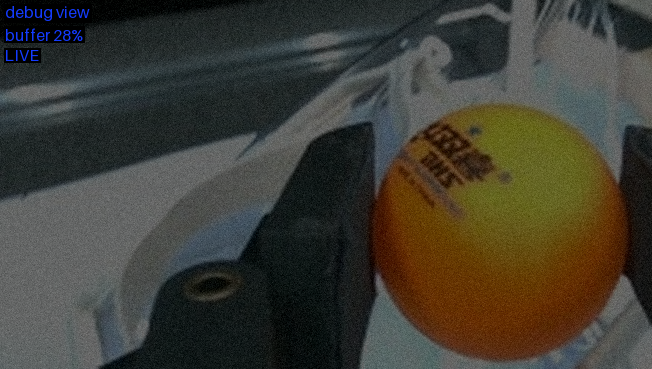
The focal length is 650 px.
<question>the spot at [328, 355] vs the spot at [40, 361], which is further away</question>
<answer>the spot at [40, 361]</answer>
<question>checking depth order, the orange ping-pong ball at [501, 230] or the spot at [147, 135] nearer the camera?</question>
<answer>the orange ping-pong ball at [501, 230]</answer>
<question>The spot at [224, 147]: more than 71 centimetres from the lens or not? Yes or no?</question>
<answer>no</answer>
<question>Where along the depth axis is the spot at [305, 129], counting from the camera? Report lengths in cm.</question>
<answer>around 26.3 centimetres</answer>
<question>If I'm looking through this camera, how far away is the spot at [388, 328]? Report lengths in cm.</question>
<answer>around 33.6 centimetres</answer>
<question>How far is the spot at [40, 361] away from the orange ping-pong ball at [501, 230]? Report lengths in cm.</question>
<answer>around 31.3 centimetres</answer>
